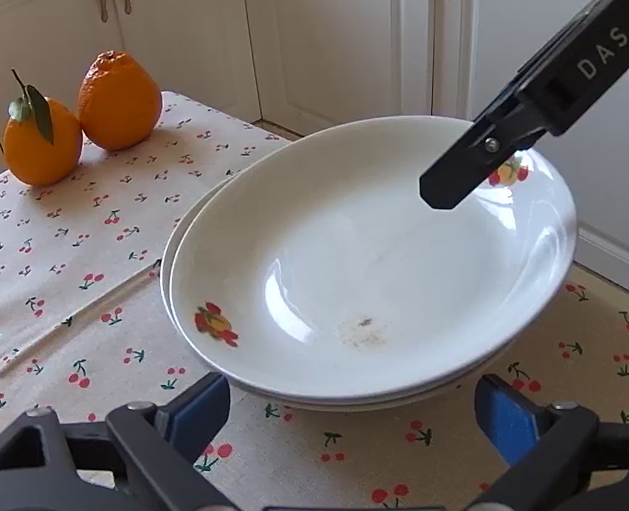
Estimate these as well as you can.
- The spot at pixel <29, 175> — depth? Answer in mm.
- Depth: 357 mm.
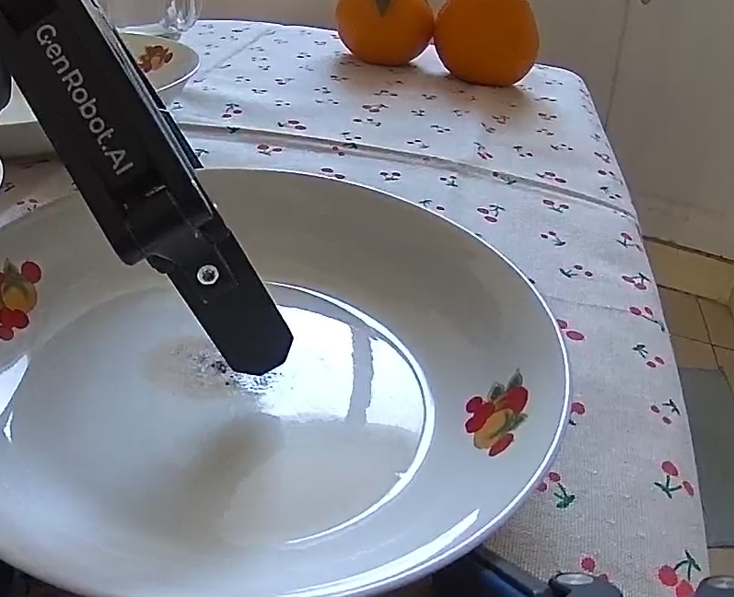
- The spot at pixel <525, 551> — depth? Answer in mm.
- Depth: 163 mm.
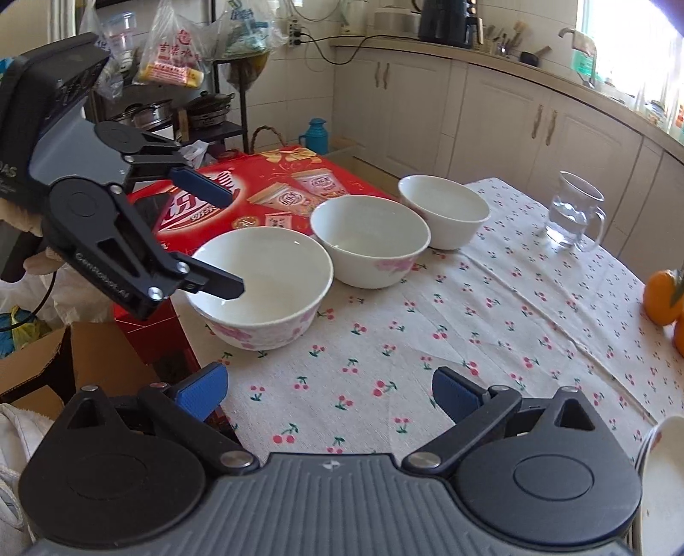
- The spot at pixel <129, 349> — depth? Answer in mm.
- Depth: 520 mm.
